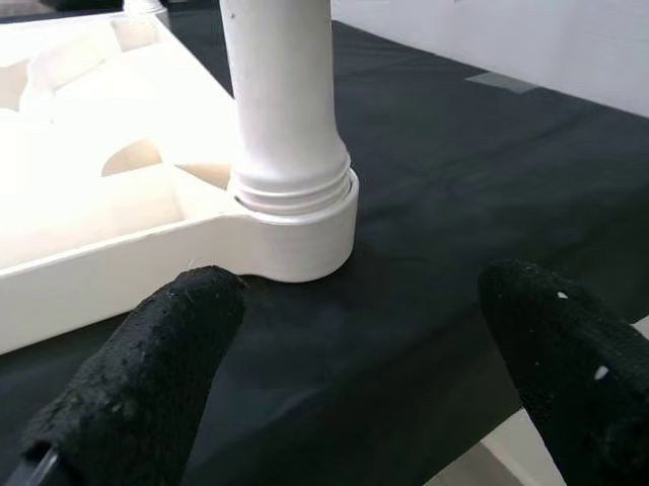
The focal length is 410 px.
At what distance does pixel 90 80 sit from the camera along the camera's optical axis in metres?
0.393

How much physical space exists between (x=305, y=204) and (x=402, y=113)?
214 mm

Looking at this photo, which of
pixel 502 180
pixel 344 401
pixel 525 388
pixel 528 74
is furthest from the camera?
pixel 528 74

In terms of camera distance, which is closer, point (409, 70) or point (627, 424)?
point (627, 424)

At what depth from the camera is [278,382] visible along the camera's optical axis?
0.153 m

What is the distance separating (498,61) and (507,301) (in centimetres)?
43.0

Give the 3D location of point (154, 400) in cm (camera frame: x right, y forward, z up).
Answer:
(-2.6, 6.1, -2.3)

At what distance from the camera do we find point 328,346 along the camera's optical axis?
0.539ft

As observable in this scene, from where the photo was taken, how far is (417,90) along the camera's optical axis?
1.283 feet

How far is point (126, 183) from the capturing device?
20.4 centimetres

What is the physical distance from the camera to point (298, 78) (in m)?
0.141

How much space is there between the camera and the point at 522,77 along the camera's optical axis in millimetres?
421

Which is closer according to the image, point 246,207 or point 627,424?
point 627,424

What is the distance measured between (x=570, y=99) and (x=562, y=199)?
0.184 meters

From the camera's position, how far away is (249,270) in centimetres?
18.8

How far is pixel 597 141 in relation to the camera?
0.988 ft

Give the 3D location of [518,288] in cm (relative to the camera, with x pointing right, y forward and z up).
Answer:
(3.8, 8.4, -0.9)

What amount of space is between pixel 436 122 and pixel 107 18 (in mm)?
406

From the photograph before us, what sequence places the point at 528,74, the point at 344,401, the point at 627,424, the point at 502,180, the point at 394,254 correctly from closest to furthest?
the point at 627,424 → the point at 344,401 → the point at 394,254 → the point at 502,180 → the point at 528,74

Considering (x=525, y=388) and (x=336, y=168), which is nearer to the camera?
(x=525, y=388)

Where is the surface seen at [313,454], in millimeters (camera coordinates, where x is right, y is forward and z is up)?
(-6, 144, -72)

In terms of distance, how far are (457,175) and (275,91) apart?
0.158 metres

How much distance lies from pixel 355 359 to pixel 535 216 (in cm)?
13.9
